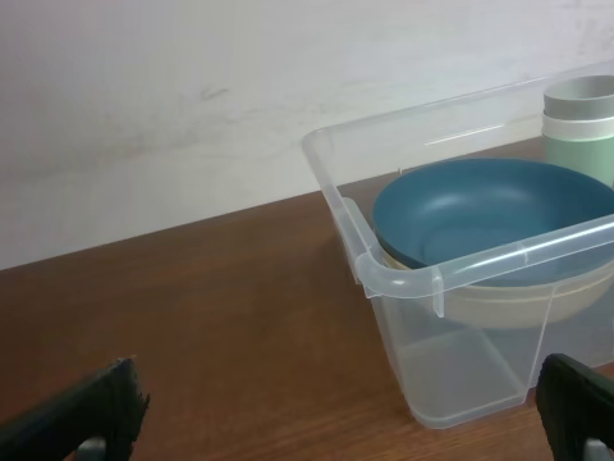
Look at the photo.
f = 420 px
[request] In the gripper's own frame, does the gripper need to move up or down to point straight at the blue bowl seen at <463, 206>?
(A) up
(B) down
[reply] B
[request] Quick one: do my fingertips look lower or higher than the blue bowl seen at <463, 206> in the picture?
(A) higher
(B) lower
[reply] B
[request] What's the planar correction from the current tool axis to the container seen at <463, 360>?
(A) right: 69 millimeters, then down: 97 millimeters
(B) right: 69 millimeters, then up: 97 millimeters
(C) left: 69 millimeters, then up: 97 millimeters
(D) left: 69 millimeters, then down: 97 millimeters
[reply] A
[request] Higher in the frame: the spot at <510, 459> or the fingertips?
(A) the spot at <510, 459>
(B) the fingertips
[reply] B
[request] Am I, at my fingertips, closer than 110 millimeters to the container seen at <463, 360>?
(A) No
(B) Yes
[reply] A
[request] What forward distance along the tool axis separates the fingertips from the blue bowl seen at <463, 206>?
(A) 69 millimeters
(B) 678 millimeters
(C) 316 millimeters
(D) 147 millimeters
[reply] C
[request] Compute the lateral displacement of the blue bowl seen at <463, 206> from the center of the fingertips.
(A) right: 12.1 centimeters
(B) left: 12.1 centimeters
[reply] A
